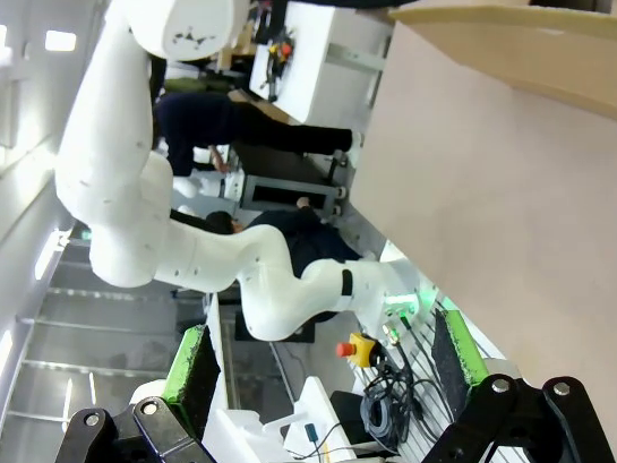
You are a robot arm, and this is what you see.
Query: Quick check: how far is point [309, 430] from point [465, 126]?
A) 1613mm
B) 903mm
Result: B
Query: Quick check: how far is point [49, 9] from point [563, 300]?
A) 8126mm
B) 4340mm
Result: B
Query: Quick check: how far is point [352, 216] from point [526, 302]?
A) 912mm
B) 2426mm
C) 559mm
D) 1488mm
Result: B
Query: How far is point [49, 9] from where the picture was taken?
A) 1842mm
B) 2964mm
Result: B
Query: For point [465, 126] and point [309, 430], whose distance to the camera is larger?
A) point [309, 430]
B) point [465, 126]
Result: A
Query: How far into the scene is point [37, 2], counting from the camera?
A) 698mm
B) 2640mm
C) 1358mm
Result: B
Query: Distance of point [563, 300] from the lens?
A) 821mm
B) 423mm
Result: B
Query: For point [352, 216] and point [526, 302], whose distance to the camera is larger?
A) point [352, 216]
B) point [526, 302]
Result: A
